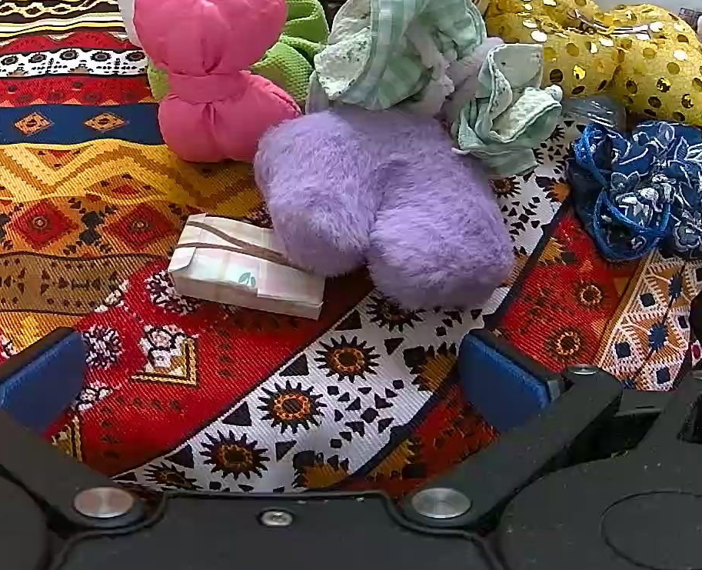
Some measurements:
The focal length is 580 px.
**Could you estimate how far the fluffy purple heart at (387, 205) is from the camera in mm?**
156 mm

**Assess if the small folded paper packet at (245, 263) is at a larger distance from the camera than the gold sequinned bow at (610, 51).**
no

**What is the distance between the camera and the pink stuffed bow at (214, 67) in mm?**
156 mm

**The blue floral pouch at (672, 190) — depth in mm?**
178 mm

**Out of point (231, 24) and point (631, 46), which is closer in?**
point (231, 24)

